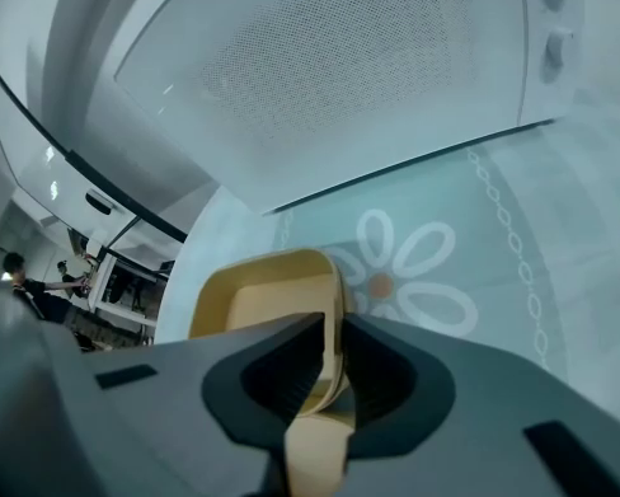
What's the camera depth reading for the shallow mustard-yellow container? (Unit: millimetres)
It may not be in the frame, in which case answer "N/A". about 214mm
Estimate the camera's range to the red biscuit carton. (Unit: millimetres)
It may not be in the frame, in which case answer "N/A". N/A
